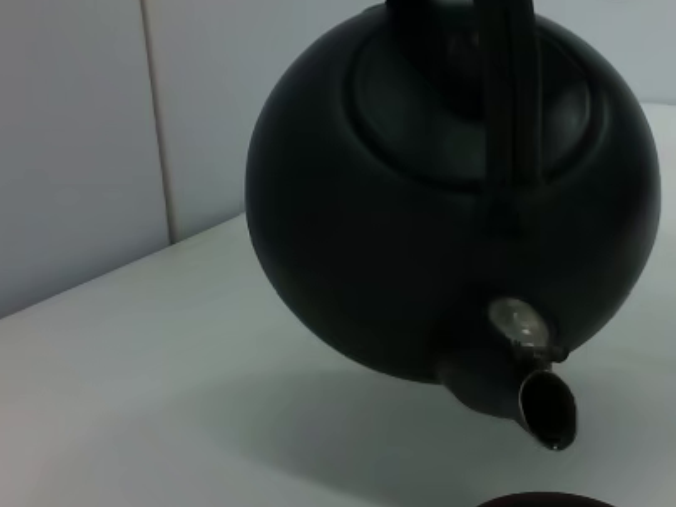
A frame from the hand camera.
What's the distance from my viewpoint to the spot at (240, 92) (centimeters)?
57.2
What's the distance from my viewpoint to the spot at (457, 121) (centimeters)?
25.6
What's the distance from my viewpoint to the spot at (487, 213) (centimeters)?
24.8
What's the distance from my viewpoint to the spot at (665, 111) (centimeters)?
76.6
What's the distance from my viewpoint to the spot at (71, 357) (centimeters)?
42.2
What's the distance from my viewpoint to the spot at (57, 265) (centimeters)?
49.2
